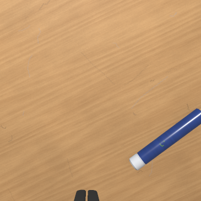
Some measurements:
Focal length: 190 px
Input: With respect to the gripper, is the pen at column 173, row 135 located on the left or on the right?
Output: Right
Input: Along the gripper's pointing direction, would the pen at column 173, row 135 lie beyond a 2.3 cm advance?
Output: Yes
